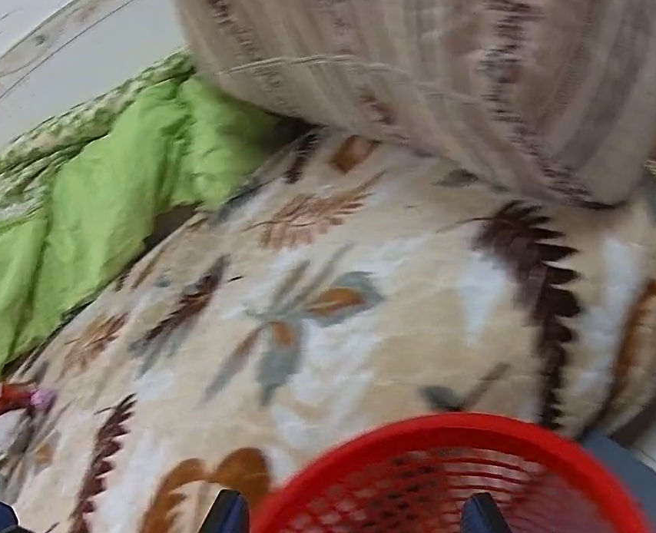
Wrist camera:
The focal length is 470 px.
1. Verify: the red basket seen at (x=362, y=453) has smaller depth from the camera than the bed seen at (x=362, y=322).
yes
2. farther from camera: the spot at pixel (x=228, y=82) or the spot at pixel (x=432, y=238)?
the spot at pixel (x=228, y=82)
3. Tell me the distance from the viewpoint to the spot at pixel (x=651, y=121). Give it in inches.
9.8 in
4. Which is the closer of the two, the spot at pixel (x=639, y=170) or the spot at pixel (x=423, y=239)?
the spot at pixel (x=639, y=170)
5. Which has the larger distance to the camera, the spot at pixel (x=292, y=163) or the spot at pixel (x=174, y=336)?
the spot at pixel (x=292, y=163)
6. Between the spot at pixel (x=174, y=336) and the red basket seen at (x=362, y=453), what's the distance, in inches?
11.8 in
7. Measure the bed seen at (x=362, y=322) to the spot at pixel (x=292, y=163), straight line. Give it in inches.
18.5 in
